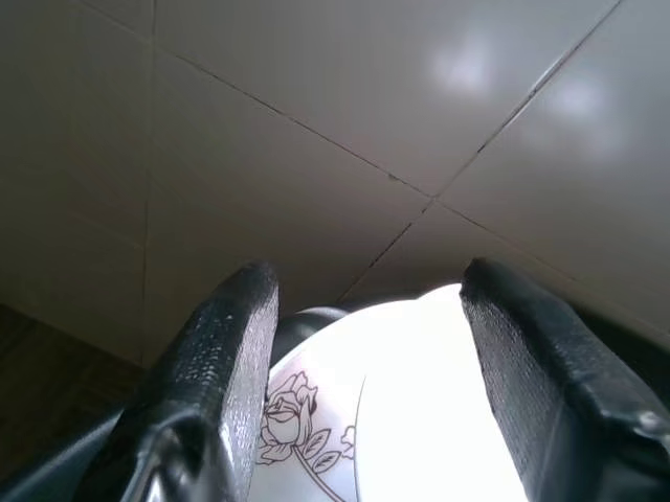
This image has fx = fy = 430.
**How far from the camera would you say the point at x=325, y=441 is?
(A) 0.411 m
(B) 1.948 m
(C) 0.189 m
(D) 0.895 m**
(C)

**What depth would a depth sensor at the camera report for the point at x=261, y=301?
(A) 0.037 m
(B) 0.360 m
(C) 0.079 m
(D) 0.169 m**
(C)

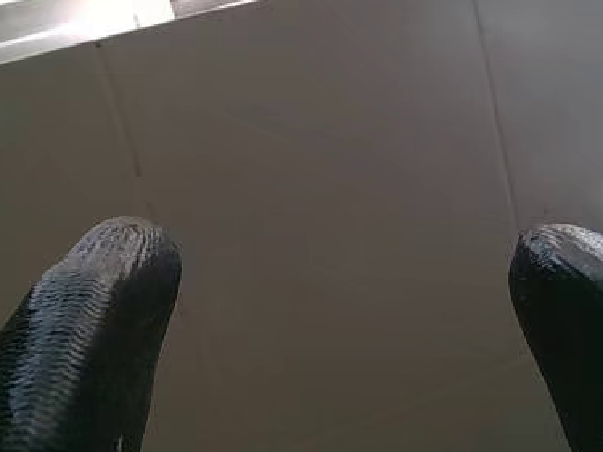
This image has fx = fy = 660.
**How far from the camera would you say the tiled wall at pixel x=315, y=195 is?
(A) 1.156 m
(B) 0.339 m
(C) 0.627 m
(D) 2.135 m**
(B)

**What depth would a depth sensor at the camera report for the point at x=166, y=242?
(A) 0.052 m
(B) 0.185 m
(C) 0.027 m
(D) 0.098 m**
(D)

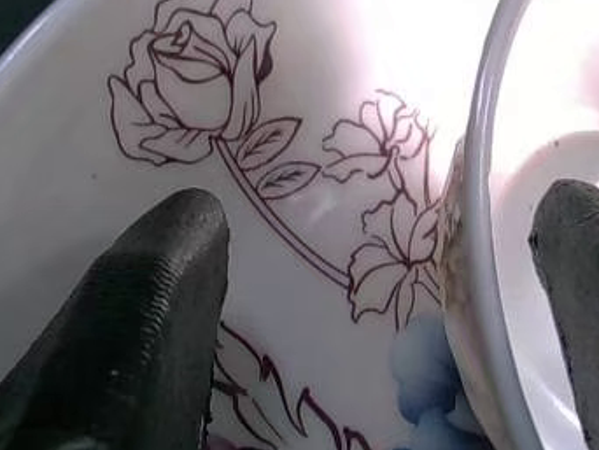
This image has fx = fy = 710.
**How far from the camera would you say the white plate at pixel x=288, y=67 is?
(A) 0.300 m
(B) 1.435 m
(C) 0.656 m
(D) 0.137 m**
(D)

**What depth would a depth sensor at the camera report for the point at x=442, y=14?
(A) 0.071 m
(B) 0.147 m
(C) 0.035 m
(D) 0.017 m**
(B)

